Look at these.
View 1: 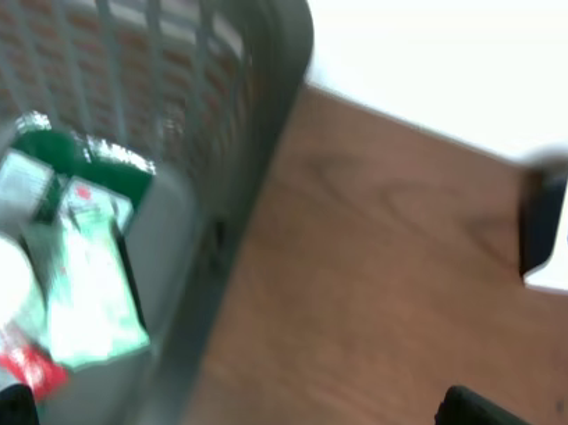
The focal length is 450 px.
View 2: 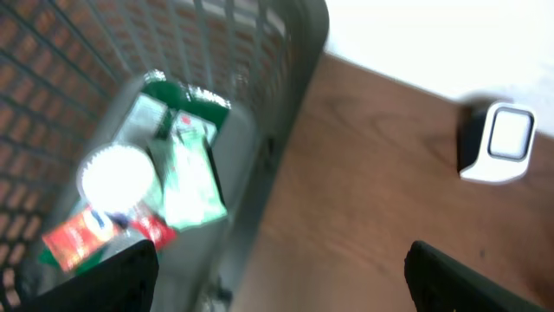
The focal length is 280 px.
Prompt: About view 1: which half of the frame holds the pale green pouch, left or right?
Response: left

